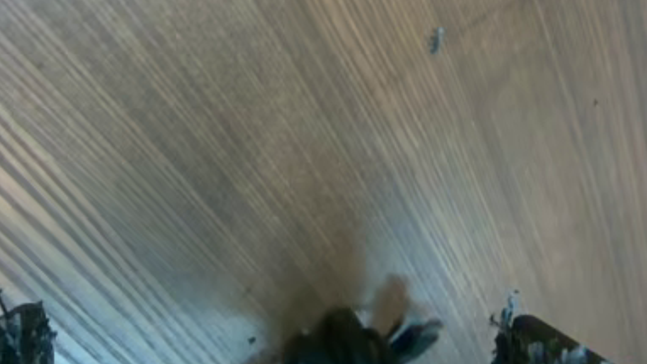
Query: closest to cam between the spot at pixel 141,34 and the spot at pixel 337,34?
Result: the spot at pixel 141,34
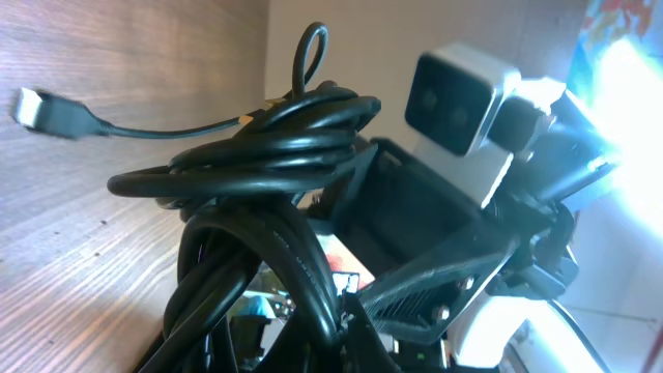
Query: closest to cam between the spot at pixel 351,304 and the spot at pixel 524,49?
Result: the spot at pixel 351,304
